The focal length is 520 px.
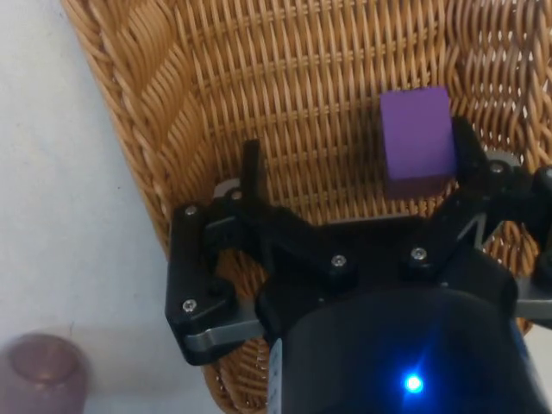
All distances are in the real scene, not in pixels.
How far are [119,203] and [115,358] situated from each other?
125 mm

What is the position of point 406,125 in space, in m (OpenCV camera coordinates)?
(0.050, -0.035, 0.204)

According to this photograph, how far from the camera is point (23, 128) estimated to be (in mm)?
276

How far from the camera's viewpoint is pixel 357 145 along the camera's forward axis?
0.948 feet

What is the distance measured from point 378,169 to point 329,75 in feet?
0.204

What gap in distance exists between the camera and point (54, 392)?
328 millimetres

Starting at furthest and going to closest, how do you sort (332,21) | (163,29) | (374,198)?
1. (374,198)
2. (332,21)
3. (163,29)

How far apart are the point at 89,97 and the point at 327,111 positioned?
0.405 feet

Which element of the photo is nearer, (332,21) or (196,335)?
(196,335)

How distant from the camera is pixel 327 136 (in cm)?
28.5

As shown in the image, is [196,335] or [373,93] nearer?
[196,335]

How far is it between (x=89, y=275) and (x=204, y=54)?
0.160 metres

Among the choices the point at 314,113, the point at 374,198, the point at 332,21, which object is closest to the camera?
the point at 332,21

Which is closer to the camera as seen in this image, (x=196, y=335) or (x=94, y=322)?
(x=196, y=335)

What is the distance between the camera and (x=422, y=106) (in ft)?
0.670

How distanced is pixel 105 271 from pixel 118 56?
168mm

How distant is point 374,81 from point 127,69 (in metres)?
0.128

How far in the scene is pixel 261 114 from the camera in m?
0.274

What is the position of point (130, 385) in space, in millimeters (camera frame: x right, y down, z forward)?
(-107, 124, 385)

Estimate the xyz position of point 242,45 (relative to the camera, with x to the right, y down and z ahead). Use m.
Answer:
(-0.017, -0.083, 0.256)

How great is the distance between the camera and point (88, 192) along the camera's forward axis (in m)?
0.300

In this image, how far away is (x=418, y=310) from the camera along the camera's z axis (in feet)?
0.379

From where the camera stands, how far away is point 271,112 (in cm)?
27.4
